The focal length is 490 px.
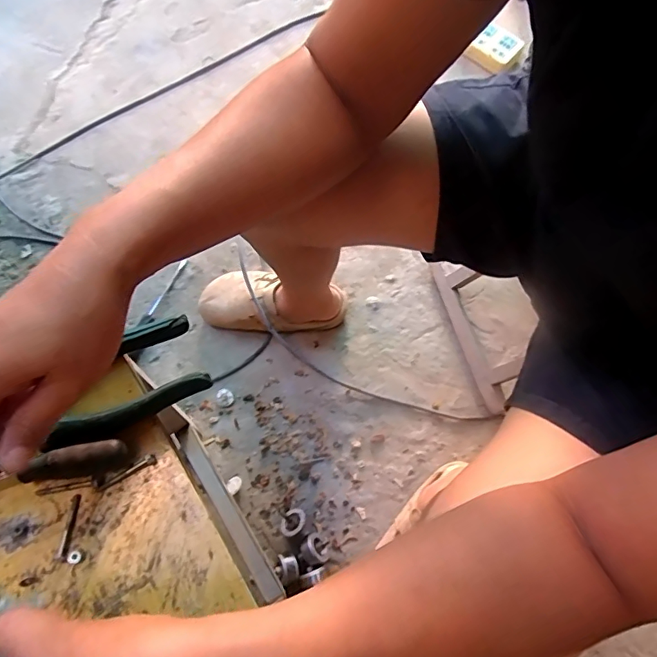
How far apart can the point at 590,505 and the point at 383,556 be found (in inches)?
4.22

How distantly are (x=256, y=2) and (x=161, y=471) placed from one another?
1.08 m

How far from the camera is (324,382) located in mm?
809

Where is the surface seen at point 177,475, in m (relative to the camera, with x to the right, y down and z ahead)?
(-0.108, 0.105, 0.349)

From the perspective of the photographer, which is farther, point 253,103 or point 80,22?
point 80,22

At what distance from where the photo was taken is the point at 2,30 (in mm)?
1088

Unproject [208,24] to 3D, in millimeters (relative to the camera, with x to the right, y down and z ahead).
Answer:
(-259, -654, 1049)

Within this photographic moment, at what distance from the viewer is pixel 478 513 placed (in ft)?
0.87

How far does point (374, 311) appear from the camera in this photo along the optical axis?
848 millimetres

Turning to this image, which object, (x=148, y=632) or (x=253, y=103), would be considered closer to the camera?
(x=148, y=632)

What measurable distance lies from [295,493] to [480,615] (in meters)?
0.55

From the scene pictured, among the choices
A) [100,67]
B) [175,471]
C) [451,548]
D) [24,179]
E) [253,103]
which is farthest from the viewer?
[100,67]

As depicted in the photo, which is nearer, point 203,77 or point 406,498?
point 406,498

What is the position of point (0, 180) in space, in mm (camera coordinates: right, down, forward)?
(-618, -279, 920)

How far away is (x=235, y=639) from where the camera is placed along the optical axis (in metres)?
0.21

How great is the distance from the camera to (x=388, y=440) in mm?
776

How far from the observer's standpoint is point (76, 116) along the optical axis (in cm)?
96.5

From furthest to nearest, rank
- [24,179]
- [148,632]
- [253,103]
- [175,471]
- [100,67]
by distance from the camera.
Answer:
[100,67] → [24,179] → [175,471] → [253,103] → [148,632]

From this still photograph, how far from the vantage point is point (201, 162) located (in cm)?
28.9

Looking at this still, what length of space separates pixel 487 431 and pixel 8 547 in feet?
2.14

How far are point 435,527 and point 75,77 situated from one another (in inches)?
45.17

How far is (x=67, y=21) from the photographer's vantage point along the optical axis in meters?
1.09

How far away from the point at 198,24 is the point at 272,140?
0.94 m
